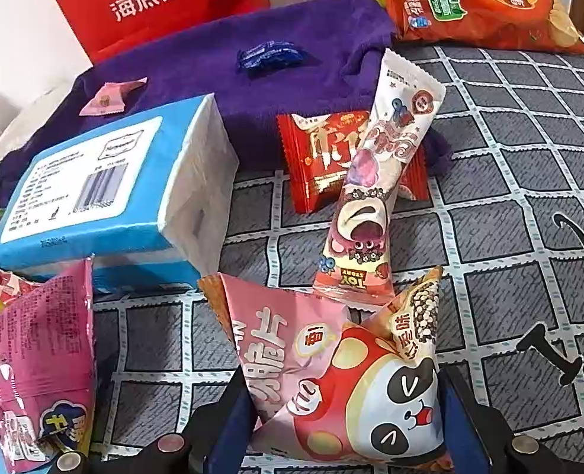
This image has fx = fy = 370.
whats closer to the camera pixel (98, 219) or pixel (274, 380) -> pixel (274, 380)
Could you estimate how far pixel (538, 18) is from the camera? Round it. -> ~23 cm
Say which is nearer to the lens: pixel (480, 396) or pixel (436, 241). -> pixel (480, 396)
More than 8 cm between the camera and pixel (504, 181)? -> yes
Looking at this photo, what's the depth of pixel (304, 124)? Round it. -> ~19 cm
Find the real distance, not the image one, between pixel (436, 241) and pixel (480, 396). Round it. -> ~7 cm
